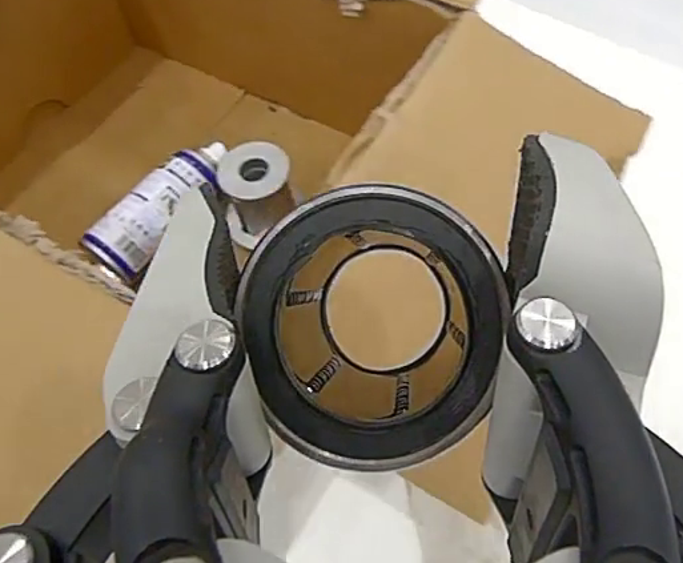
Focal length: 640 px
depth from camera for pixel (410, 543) 14.9 in.
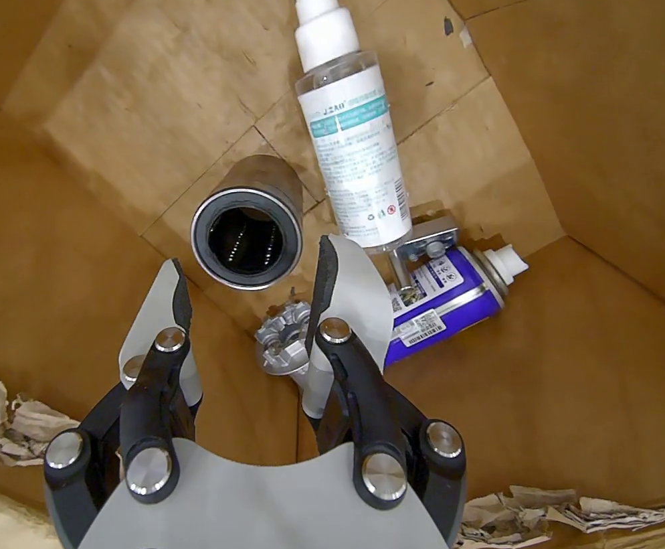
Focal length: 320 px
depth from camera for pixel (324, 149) 6.1 in.
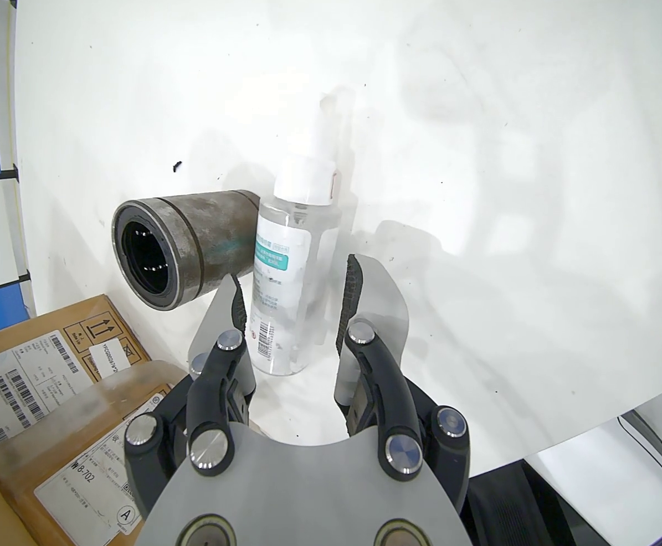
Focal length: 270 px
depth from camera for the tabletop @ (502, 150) 4.0 in.
